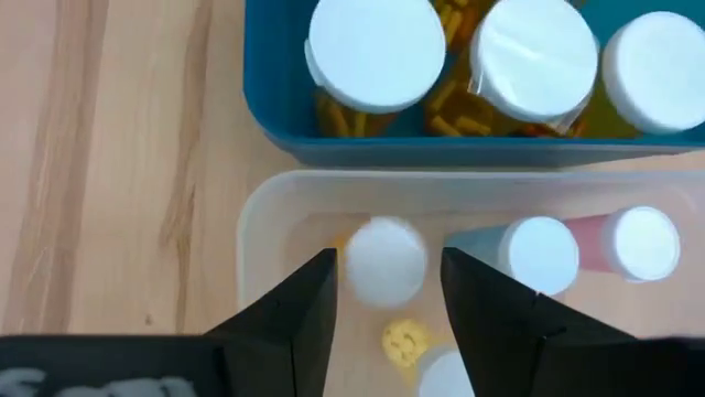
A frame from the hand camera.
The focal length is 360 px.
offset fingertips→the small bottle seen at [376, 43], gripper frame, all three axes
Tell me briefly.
Should be 0.4 cm left, 6.2 cm up and 2.7 cm forward.
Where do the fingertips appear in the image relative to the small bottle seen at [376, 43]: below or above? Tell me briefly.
In the image, the fingertips are below the small bottle seen at [376, 43].
